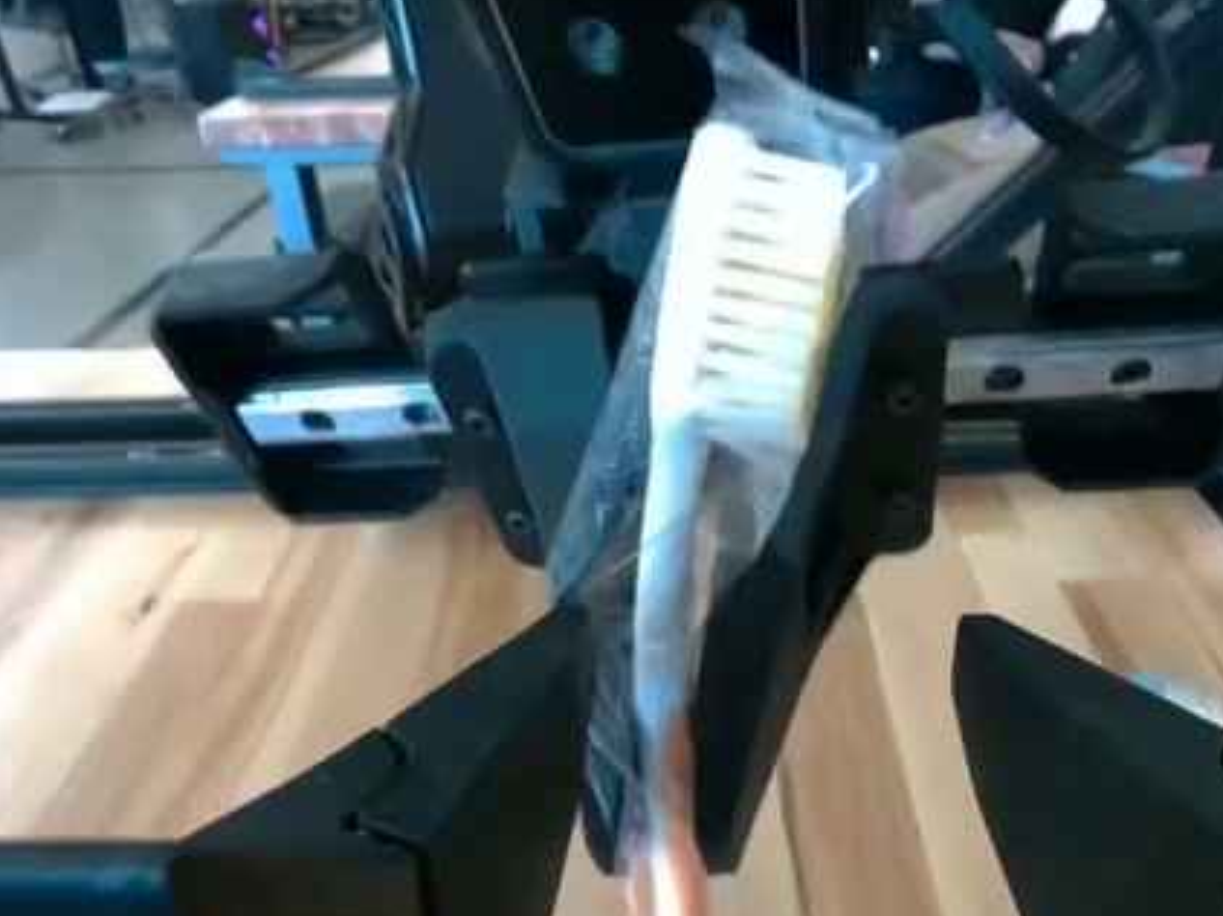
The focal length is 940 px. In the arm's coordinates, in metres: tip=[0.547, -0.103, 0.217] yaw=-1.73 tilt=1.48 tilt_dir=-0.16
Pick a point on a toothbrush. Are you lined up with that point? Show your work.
Toothbrush: pixel (752, 282)
Where the gripper would land, going straight down: (777, 671)
Error right in the image ≈ -0.004 m
Error up in the image ≈ -0.005 m, after correcting for the viewing angle (in raw pixels, the point is above the landing spot)
Image right, in the arm's axes = (cos(yaw), sin(yaw)) = (cos(-1.73), sin(-1.73)) = (-0.159, -0.987)
Image up, in the arm's axes = (-sin(yaw), cos(yaw)) = (0.987, -0.159)
Move = error right × image right + error up × image up = -0.004 × (-0.159, -0.987) + (-0.005) × (0.987, -0.159) = (-0.004, 0.005) m
Target = tip + move = (0.547, -0.103) + (-0.004, 0.005) = (0.543, -0.098) m
Length of the move = √((-0.004)² + 0.005²) = 0.006 m
Lined up (within 0.02 m)? 0.006 < 0.02, so yes
